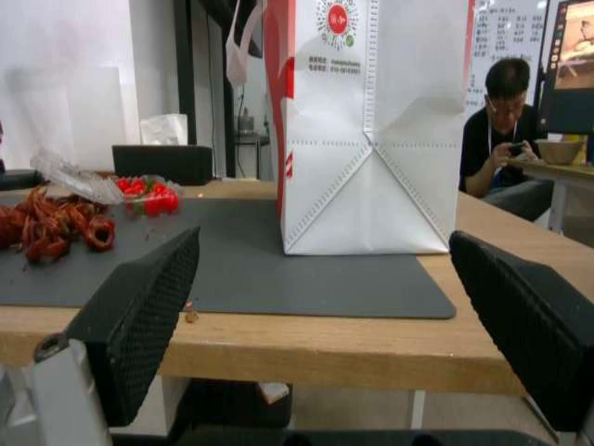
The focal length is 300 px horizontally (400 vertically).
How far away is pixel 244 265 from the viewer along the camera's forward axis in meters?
0.320

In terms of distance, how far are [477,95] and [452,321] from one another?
9.280 feet

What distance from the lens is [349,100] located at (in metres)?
0.323

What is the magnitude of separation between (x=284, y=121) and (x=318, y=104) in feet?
0.126

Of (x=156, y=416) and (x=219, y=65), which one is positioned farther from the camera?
(x=219, y=65)

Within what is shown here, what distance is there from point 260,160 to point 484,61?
1.991 meters

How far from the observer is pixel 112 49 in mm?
826

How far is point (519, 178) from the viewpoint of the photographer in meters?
1.649

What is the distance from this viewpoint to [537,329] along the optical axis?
0.076 m

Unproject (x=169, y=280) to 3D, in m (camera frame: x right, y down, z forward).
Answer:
(-0.039, 0.013, 0.091)

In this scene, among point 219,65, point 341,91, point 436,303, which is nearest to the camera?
point 436,303

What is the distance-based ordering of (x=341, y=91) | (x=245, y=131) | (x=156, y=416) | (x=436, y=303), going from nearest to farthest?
(x=436, y=303), (x=341, y=91), (x=156, y=416), (x=245, y=131)

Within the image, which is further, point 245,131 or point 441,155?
point 245,131

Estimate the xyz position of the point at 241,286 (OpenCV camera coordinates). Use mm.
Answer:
(-52, 43, 277)

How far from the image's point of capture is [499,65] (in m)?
1.537

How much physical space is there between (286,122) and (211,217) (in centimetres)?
23.4

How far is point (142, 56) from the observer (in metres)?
0.872

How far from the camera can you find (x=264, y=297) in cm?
26.0

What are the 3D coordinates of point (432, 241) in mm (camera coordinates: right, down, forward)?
(156, 15, 344)

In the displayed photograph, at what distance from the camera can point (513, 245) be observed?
1.239 ft

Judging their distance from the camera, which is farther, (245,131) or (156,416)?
(245,131)

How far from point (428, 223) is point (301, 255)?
0.489 feet

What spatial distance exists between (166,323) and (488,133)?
81.72 inches
